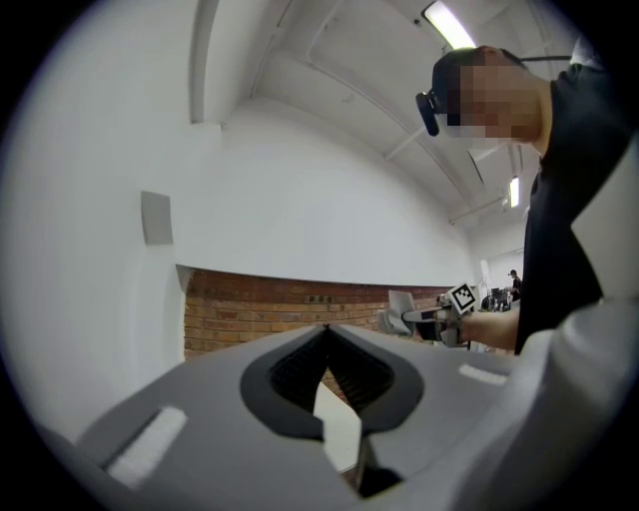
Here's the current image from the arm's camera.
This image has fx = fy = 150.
Q: From the surface at (361,221), how far is the surface at (450,251)?
1) 2.10 m
2) 1.24 m
A: 1
Q: Work out how far the surface at (340,297) is from the camera's viewpoint.
1) 1.04 m
2) 1.97 m
3) 3.73 m
A: 1
Q: Is the surface at (361,221) farther from the camera than the surface at (438,231), or is it the other way around?
1) the surface at (438,231)
2) the surface at (361,221)
A: 1
Q: Depth of the surface at (399,172) from the viewer?
1) 2.88 m
2) 4.67 m
3) 1.78 m
4) 7.57 m
A: 3
